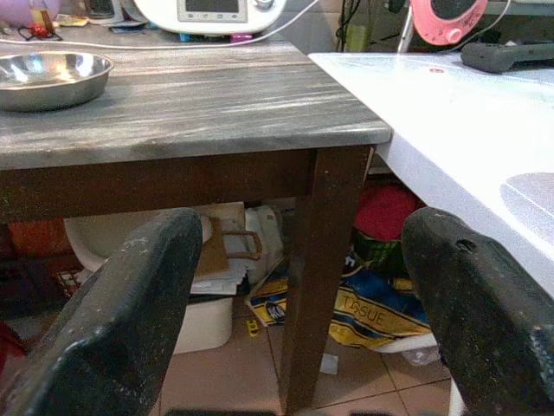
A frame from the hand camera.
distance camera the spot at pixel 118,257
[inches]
2.7 inches

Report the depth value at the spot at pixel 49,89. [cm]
32.0 centimetres

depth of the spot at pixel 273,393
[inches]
33.1 inches

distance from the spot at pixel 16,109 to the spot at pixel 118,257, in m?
0.357 metres

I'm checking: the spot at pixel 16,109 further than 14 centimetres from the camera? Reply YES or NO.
YES

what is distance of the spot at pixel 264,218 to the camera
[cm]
105.7 centimetres

